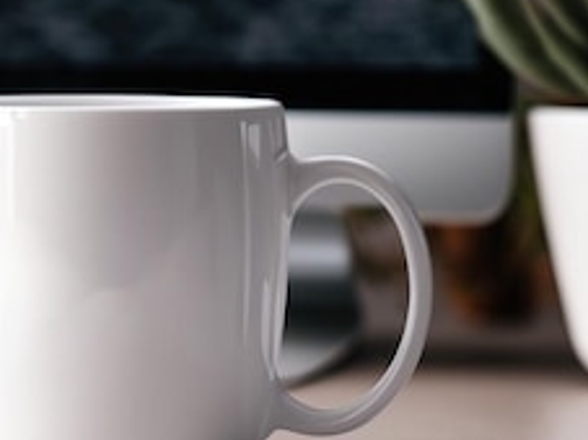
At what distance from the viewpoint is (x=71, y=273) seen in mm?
625

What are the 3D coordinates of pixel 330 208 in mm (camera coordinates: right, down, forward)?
(21, -7, 1233)

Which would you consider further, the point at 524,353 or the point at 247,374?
the point at 524,353

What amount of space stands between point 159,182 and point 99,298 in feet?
0.13

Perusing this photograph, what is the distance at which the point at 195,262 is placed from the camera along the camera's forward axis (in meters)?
0.63

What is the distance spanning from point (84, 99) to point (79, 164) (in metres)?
0.09

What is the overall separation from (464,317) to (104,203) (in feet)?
3.01

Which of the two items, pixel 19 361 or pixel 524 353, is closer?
pixel 19 361

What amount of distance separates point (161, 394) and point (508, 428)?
0.98ft

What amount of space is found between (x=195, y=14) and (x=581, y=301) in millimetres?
278

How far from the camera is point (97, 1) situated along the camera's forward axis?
1160 millimetres

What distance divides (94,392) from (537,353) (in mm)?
582

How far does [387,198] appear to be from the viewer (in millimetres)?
682

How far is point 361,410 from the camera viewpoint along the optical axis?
2.23 feet

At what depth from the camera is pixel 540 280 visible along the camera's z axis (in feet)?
4.94

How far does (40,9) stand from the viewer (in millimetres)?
1164

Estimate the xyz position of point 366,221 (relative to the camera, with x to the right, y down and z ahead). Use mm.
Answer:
(52, 1, 1512)

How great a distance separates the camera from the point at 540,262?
4.91 feet

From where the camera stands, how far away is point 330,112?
113cm

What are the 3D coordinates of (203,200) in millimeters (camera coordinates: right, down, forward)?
(-27, -6, 630)
